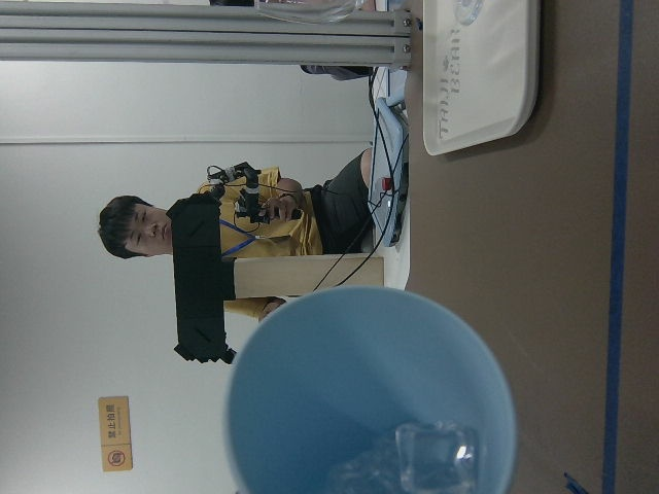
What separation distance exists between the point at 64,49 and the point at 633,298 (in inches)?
24.03

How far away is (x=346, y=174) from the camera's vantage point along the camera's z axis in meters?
1.489

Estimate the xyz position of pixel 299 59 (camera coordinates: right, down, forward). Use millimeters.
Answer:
(-38, -238, 598)

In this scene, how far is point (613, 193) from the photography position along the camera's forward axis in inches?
10.59

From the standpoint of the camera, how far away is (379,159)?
1148 millimetres

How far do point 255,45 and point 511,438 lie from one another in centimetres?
54.2

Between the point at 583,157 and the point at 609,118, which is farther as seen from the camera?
the point at 583,157

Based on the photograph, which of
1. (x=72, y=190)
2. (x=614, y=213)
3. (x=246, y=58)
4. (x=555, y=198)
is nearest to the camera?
(x=614, y=213)

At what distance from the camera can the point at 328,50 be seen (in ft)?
1.966

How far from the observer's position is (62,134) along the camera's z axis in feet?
7.427

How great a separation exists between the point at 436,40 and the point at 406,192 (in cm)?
50.5

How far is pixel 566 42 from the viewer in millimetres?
304

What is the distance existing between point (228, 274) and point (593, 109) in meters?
1.041

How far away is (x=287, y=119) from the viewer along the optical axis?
2.415 meters

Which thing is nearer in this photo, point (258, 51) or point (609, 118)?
point (609, 118)

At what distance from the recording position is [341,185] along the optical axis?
1.506 meters

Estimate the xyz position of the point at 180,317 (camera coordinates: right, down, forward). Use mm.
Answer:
(-376, 171, 1207)

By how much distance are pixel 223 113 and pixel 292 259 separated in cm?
137.7

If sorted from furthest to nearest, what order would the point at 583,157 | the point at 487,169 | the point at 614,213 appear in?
the point at 487,169 > the point at 583,157 > the point at 614,213

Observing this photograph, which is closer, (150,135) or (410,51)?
(410,51)

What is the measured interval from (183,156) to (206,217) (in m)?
1.270

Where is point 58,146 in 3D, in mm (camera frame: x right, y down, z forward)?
(-1288, -489, 2264)

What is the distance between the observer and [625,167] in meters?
0.259
